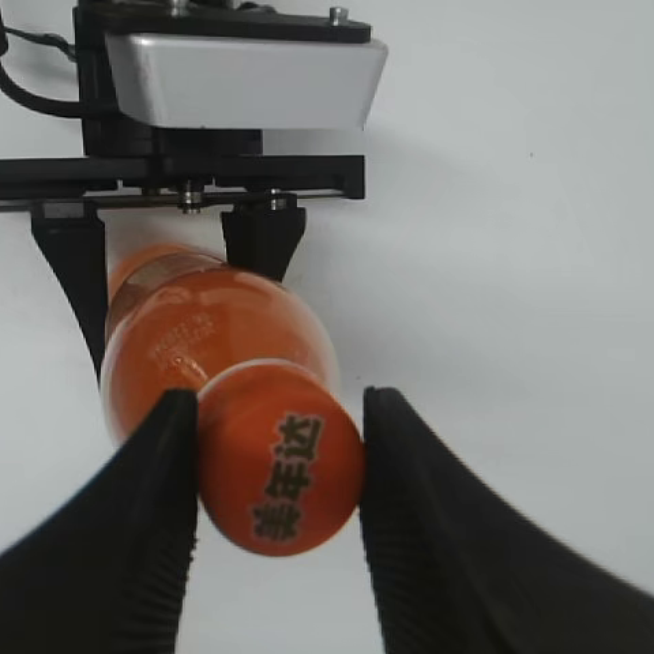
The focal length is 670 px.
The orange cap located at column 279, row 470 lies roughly twelve millimetres from the fingertips.
